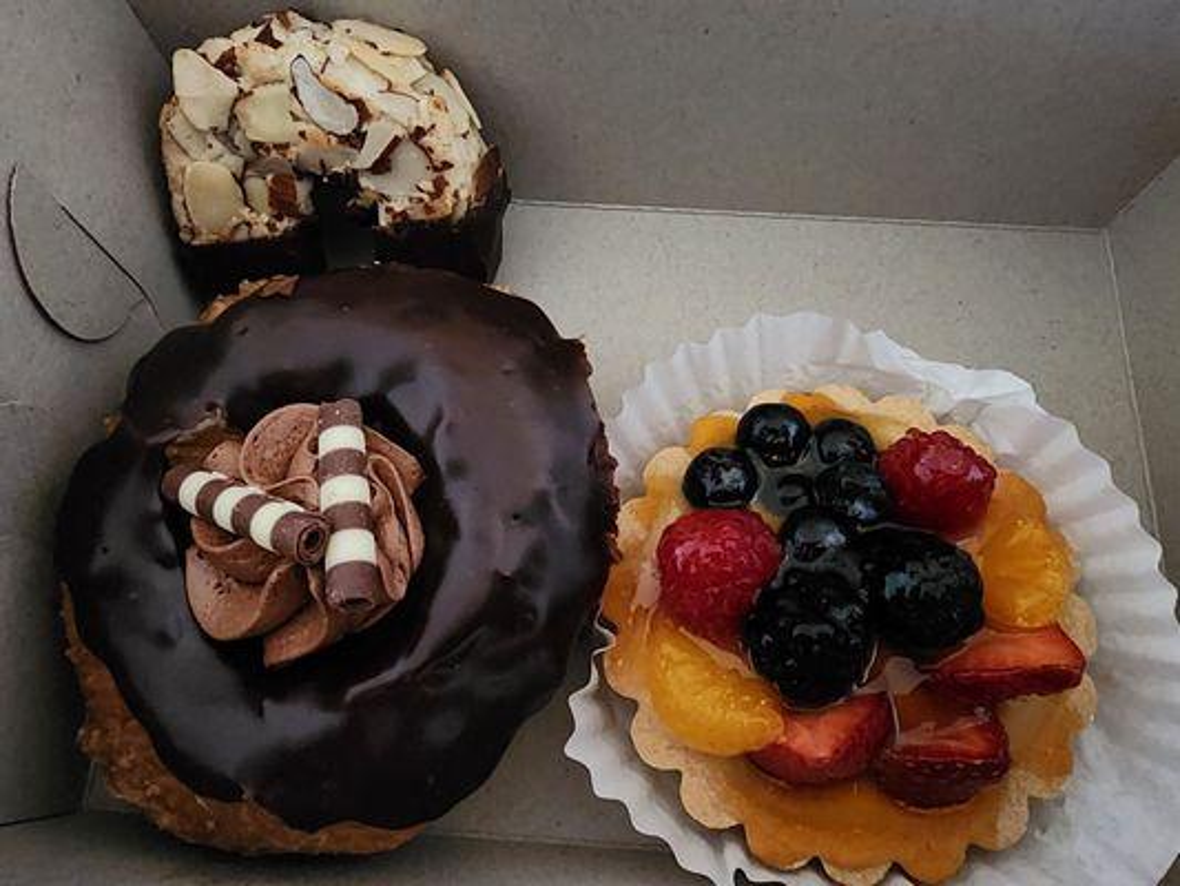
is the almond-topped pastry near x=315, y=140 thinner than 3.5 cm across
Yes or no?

No.

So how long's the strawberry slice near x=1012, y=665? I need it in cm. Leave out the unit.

2.6

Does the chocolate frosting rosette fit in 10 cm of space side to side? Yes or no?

Yes.

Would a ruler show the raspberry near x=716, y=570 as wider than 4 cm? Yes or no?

No.

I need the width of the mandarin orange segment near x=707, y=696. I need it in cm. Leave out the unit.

1.4

